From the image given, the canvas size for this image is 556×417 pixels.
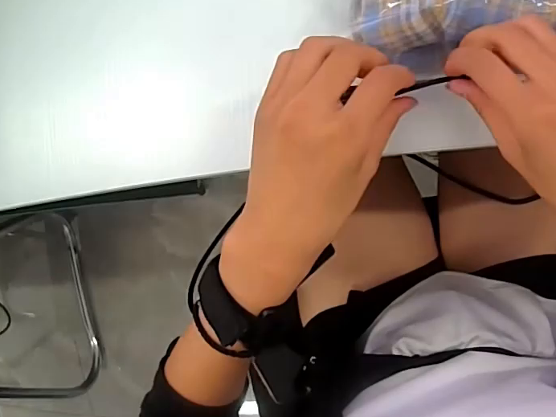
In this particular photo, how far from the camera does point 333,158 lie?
8.60 inches

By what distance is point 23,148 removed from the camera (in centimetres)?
39.3

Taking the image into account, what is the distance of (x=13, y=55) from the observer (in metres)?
0.382

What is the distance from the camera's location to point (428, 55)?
28.0 cm

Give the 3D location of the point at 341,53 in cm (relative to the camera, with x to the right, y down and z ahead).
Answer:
(3.0, -7.7, 23.7)

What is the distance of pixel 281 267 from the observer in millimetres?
257

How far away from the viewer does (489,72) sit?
21.9 cm

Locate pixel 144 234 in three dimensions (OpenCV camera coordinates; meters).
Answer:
(-0.341, 0.062, 1.226)

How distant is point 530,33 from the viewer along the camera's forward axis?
0.711ft

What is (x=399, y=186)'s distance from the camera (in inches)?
21.40

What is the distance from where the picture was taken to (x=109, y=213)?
1.186 meters
